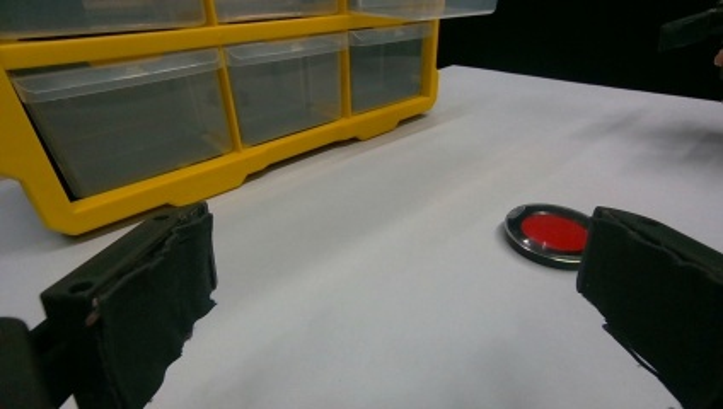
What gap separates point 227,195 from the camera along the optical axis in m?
0.290

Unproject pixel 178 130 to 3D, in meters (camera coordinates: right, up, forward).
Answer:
(-0.133, 0.054, 0.269)

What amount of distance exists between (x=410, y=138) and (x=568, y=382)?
28.0cm

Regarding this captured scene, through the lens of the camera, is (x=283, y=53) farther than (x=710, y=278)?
Yes

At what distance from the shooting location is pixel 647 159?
1.117ft

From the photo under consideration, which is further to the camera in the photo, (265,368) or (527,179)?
(527,179)

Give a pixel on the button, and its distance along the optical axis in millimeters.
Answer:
(551, 232), 228 millimeters

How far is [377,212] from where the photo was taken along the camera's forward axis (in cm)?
26.7

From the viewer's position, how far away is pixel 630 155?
0.348m

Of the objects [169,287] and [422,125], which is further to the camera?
[422,125]

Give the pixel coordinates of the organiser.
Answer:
(196, 109)

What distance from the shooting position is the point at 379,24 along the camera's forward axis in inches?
13.75

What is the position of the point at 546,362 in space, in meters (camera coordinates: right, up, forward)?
(0.082, -0.069, 0.160)

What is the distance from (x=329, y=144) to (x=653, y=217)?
0.277m

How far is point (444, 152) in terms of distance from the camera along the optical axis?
0.360 metres

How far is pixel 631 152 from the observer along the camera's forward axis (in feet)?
1.160

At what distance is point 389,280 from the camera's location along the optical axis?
0.676 ft

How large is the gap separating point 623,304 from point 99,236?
0.284 m

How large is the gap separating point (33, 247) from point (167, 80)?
138 mm
